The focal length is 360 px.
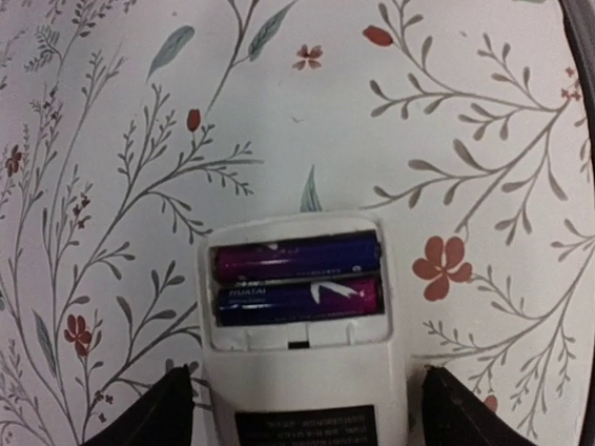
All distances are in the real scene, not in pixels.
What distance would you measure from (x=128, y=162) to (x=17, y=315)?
0.293 feet

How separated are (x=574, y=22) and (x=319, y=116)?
0.120 m

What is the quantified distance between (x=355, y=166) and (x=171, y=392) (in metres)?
0.083

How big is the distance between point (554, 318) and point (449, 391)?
0.154 ft

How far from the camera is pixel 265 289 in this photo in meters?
0.093

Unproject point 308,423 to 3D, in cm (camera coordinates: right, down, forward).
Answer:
(0.3, 5.2, 8.4)

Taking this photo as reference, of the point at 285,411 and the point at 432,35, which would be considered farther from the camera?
the point at 432,35

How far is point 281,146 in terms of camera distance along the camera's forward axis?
0.111 metres

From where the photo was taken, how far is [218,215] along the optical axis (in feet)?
0.367

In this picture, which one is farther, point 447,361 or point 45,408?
point 45,408

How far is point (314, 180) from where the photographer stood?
0.355 feet

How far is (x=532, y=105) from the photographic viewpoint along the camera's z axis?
3.91 inches

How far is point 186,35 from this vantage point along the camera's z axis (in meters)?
0.122

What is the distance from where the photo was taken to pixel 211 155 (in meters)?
0.114

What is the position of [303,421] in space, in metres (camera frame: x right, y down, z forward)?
(0.001, 0.052, 0.084)

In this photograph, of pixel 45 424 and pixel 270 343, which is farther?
pixel 45 424

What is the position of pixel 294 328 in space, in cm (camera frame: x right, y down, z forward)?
(-0.1, 2.7, 9.0)

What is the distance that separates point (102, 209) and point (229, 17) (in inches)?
3.42

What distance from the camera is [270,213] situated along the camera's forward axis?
109 millimetres

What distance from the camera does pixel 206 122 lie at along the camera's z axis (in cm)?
11.6

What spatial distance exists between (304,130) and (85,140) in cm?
8.9
